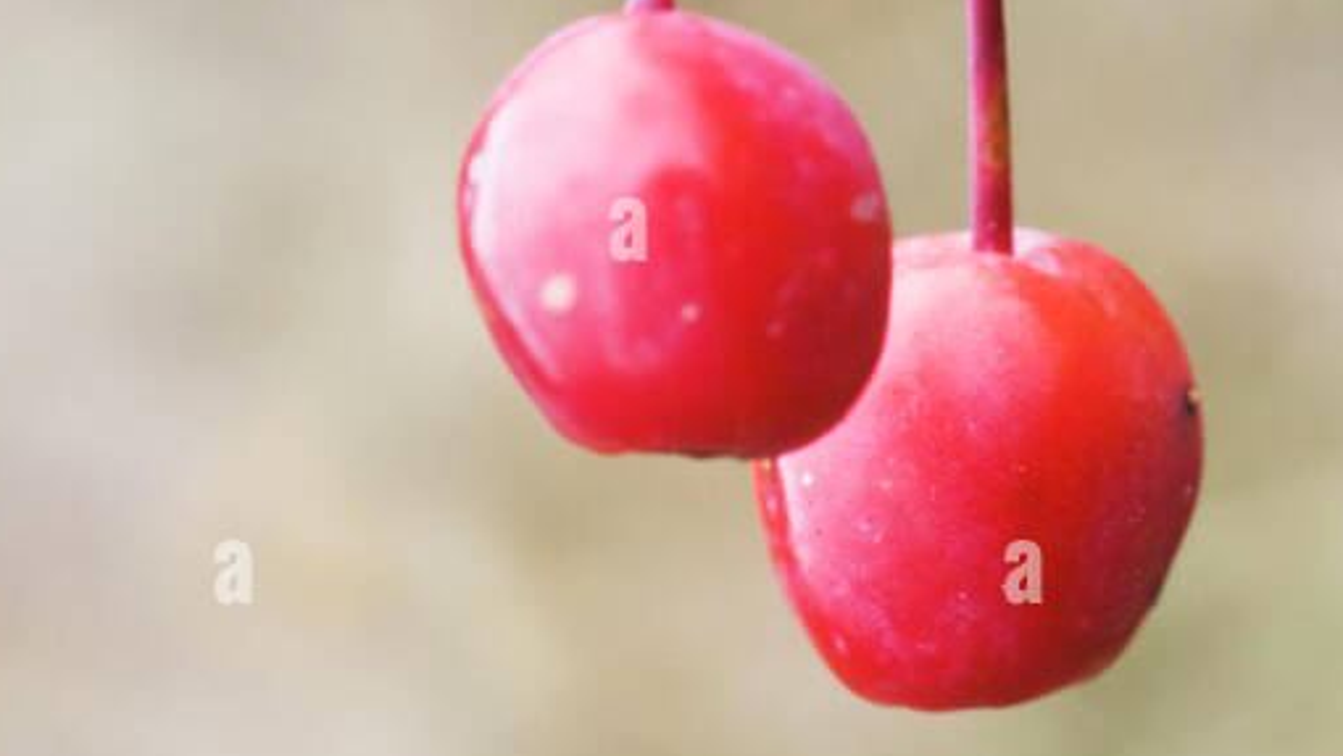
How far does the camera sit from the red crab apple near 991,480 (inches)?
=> The image puts the red crab apple near 991,480 at a depth of 4.4 inches.
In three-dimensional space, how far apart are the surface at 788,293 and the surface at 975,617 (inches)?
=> The distance separating the surface at 788,293 and the surface at 975,617 is roughly 0.6 inches.
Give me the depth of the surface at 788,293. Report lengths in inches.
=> As far as I can tell, the surface at 788,293 is 3.9 inches from the camera.
